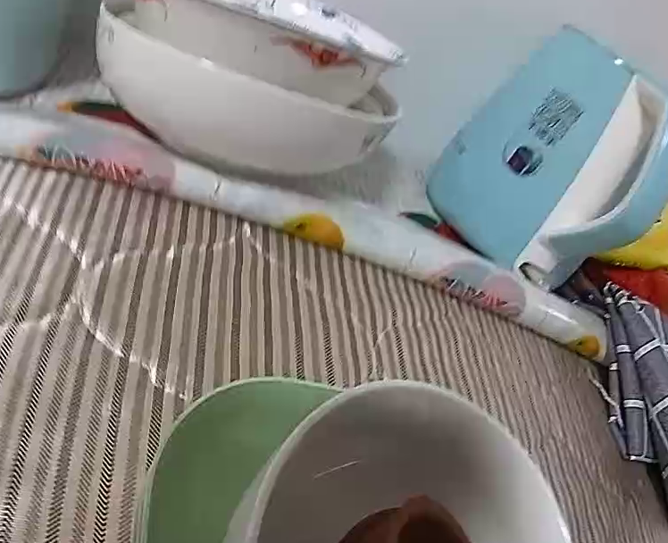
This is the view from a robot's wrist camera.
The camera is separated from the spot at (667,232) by 19.2 in.
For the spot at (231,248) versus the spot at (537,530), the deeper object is the spot at (231,248).
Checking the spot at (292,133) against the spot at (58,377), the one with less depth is the spot at (58,377).
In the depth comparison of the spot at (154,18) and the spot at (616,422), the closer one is the spot at (154,18).
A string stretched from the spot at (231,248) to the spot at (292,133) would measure 2.7 in.
